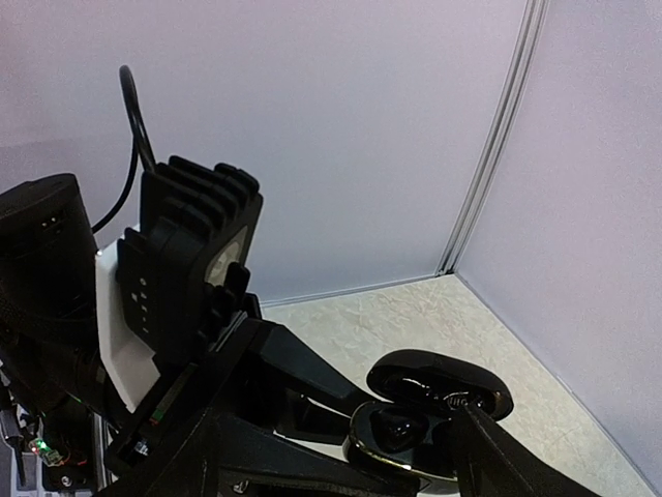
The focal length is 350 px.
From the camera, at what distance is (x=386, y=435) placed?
0.330ft

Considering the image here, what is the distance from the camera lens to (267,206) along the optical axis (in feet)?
1.737

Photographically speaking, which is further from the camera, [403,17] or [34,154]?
[403,17]

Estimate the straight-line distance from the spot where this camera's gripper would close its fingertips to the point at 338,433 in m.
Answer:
0.057

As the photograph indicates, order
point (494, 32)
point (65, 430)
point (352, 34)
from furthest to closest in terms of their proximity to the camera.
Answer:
point (494, 32)
point (352, 34)
point (65, 430)

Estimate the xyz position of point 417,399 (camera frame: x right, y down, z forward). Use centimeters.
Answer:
(2.8, 5.1, 10.8)

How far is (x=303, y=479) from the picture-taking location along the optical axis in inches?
3.74

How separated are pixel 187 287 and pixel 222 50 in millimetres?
405

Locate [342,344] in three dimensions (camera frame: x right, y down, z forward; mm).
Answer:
(16, 152, 539)

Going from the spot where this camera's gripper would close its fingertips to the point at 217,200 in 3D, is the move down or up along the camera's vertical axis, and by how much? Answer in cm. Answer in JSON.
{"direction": "up", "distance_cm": 6.3}

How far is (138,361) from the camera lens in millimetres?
103

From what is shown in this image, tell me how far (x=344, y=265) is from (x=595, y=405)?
21.98 inches

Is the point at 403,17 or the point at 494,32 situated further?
the point at 494,32

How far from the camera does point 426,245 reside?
29.92 inches

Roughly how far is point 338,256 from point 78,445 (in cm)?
52.3

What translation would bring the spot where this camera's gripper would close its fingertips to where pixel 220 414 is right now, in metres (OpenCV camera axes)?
(-0.038, 0.003, 0.012)

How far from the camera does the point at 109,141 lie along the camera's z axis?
0.371m

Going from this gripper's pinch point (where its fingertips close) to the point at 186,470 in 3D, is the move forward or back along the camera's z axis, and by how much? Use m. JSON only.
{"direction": "back", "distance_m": 0.024}

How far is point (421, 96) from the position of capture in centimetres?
53.3

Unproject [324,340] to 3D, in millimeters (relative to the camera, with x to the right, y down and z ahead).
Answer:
(-13, 145, 540)

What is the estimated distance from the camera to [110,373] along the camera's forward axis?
0.095 metres

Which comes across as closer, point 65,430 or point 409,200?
point 65,430

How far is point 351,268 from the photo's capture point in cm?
69.0

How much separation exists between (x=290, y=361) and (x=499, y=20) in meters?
0.667

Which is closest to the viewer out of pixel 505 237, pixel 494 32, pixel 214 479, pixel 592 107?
pixel 214 479

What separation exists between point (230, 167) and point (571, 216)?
24.79 inches

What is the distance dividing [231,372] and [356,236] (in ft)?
1.766
